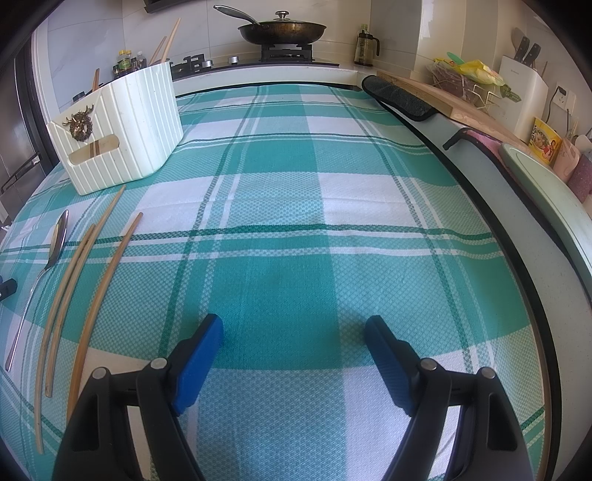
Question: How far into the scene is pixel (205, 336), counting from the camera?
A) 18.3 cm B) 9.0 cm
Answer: B

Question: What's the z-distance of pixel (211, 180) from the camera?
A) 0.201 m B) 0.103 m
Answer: A

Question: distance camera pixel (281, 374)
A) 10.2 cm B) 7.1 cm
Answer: A

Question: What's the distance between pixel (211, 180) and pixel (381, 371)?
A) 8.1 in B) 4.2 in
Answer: A

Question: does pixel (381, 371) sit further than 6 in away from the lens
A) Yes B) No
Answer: B

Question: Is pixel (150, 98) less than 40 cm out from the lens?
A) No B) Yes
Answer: B

